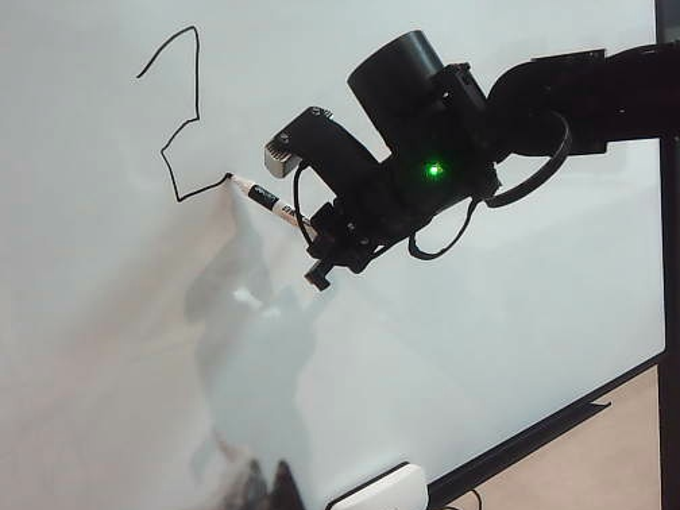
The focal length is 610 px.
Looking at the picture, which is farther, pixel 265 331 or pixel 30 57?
pixel 265 331

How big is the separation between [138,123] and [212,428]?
301 millimetres

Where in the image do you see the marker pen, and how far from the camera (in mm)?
[269,201], 557 mm

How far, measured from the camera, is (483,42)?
0.711 m

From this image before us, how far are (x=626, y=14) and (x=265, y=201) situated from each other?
603 millimetres

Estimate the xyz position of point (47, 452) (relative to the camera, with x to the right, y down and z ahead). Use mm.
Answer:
(-251, 170, 528)

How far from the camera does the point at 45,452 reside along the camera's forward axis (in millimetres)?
527

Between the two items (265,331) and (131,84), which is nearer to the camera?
(131,84)

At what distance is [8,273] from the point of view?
489 millimetres

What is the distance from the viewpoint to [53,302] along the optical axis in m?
0.511

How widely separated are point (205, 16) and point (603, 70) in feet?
1.134

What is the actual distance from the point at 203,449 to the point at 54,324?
0.193m

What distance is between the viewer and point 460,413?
78.9 cm

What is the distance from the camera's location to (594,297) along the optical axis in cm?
89.6

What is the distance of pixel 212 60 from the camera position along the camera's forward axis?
54.9 cm

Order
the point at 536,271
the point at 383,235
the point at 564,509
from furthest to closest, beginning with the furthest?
the point at 564,509
the point at 536,271
the point at 383,235

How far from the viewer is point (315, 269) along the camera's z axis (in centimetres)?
46.0

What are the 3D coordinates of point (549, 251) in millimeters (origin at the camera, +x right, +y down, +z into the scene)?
(281, -5, 831)
